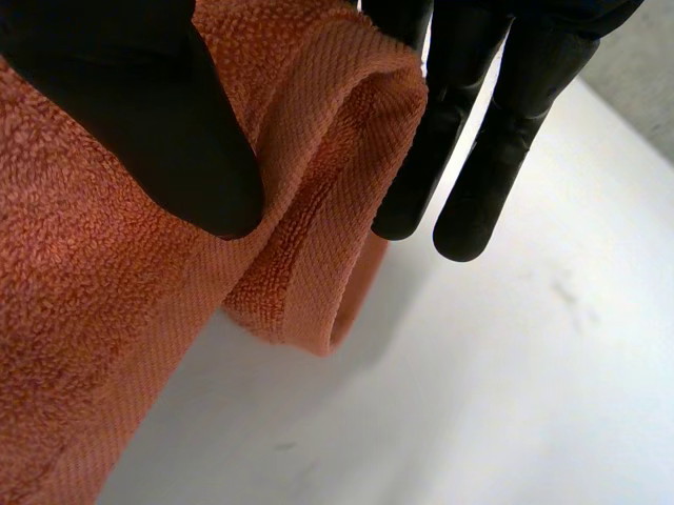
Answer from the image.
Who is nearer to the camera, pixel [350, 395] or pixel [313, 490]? pixel [313, 490]
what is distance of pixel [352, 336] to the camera about 6.8 in
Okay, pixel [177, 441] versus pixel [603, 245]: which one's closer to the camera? pixel [177, 441]
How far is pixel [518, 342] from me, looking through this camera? about 8.4 in
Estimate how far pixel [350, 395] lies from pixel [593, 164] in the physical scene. about 14.0 in
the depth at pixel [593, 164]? about 15.2 in
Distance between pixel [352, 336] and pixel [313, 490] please about 2.3 in
